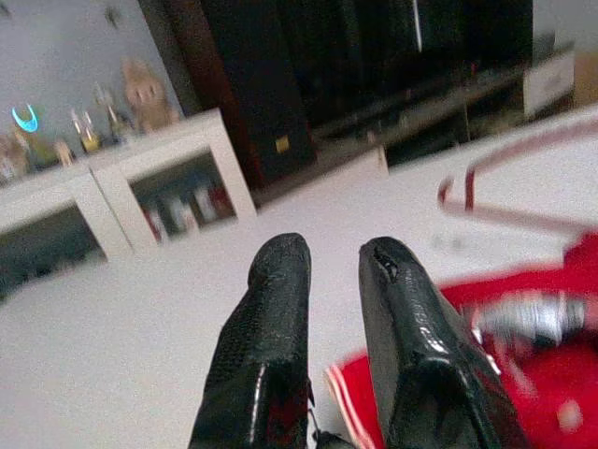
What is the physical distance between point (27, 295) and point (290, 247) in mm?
911

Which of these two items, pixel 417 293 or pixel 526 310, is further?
pixel 526 310

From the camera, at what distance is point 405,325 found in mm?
64

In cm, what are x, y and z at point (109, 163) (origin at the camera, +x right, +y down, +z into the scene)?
(-48.1, -15.0, 94.4)

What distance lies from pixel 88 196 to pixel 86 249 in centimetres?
14.6

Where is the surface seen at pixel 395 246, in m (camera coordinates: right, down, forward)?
(0.021, 0.005, 0.085)

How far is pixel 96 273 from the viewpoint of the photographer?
2.584 feet

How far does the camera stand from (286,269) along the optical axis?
78 millimetres

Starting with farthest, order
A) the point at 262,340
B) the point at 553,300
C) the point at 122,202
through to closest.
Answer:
the point at 122,202, the point at 553,300, the point at 262,340

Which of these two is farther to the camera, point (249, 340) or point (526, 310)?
point (526, 310)

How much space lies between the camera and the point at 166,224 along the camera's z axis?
110.9 centimetres

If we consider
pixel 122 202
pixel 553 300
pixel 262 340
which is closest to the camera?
pixel 262 340

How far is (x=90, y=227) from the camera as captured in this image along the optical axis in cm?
95.7

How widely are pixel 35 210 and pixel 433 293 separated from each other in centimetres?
104.5

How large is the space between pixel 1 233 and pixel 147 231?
31.1 cm

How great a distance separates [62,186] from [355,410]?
93.3 centimetres

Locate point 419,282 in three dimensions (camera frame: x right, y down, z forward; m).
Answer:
(0.022, 0.011, 0.072)

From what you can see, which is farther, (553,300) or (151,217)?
(151,217)

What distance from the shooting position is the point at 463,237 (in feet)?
1.438

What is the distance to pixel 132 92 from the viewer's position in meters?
1.180

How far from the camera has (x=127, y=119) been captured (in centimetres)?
121.1

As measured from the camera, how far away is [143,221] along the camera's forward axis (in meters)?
1.012

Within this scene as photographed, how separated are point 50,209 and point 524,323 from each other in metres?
1.013
